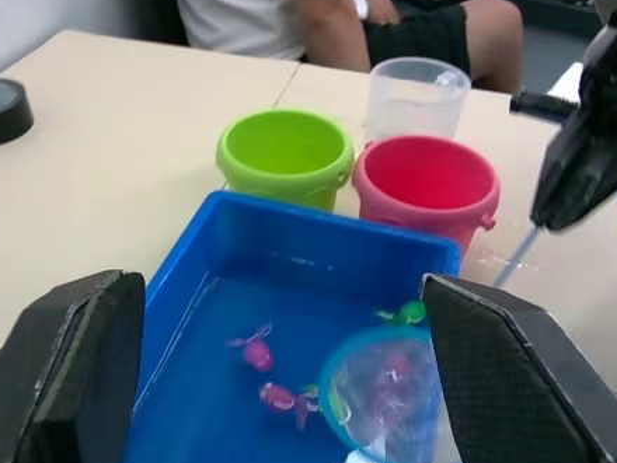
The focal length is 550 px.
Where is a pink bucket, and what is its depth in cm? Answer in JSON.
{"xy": [424, 183], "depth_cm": 49.8}
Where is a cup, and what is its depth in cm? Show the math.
Location: (429, 108)
Endpoints: (369, 100), (464, 100)
Apparent size = 464 - 369 = 95 px
Real size ≈ 8.9 cm
Distance from the camera = focal length · real size / apparent size = 550 · 8.9 / 95 = 51.5 cm
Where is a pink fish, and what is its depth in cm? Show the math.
Location: (258, 357)
Endpoints: (251, 337), (266, 370)
Apparent size = √((266 - 251)² + (370 - 337)²) = 36 px
Real size ≈ 2.6 cm
Distance from the camera = focal length · real size / apparent size = 550 · 2.6 / 36 = 39.7 cm
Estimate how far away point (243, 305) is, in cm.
43.8
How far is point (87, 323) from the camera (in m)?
0.070
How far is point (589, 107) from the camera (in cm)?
28.4
